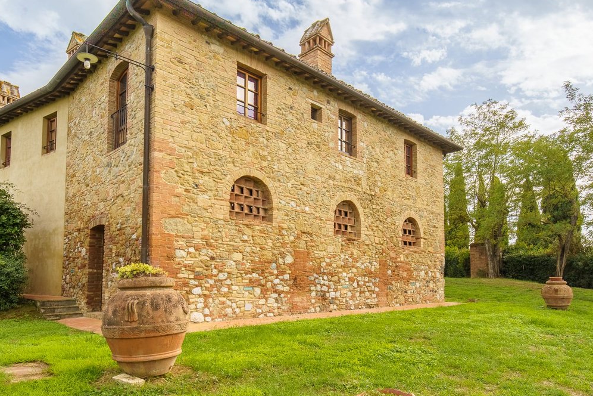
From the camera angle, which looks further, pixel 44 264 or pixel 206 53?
pixel 44 264

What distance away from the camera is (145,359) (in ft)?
13.8

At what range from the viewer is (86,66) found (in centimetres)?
759

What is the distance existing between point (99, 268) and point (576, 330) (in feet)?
34.7

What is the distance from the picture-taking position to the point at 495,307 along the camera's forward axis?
497 inches

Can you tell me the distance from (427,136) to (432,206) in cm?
259

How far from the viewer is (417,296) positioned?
14.6 m

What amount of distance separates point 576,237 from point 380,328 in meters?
21.2

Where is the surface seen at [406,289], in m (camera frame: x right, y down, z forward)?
(3.68, 3.07, 14.19)

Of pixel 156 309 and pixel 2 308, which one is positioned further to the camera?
pixel 2 308

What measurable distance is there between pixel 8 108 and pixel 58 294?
613 centimetres

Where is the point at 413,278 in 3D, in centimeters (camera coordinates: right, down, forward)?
(399, 277, 1455)

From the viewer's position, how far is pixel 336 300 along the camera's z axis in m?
11.5

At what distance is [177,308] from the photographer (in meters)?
4.49

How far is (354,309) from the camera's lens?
1193 cm

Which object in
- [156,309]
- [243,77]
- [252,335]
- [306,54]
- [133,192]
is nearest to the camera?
[156,309]

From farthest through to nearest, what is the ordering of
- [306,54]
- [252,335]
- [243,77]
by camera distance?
[306,54] > [243,77] > [252,335]

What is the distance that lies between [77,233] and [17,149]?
513 cm

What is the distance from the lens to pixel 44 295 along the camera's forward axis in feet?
36.2

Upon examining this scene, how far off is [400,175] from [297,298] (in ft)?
20.7

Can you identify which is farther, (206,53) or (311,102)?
(311,102)

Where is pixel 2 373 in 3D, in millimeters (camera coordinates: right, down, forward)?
(-3289, 1951, 4424)

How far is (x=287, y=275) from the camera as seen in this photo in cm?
1013
